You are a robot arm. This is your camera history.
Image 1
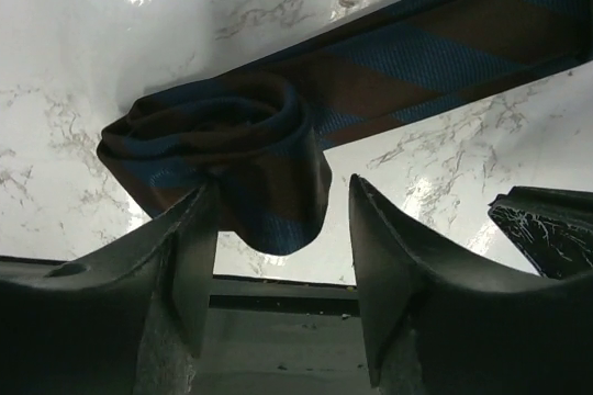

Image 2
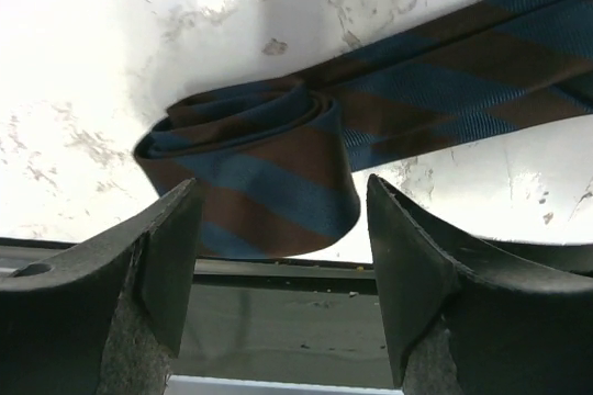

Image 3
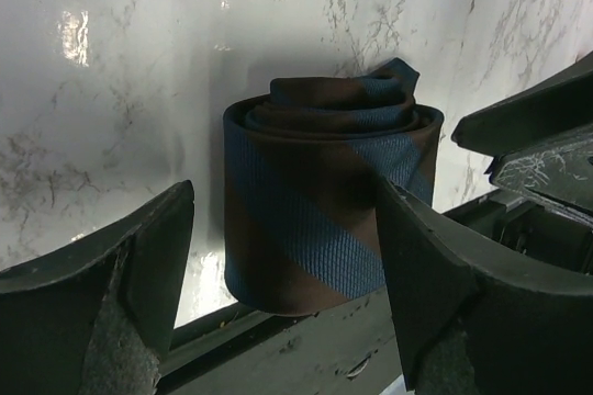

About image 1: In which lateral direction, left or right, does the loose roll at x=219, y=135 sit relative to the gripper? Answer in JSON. {"result": "left"}
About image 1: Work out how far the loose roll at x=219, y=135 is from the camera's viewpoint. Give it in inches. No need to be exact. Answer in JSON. {"result_in": 5}
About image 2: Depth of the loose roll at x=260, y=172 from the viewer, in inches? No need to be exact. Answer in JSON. {"result_in": 6}
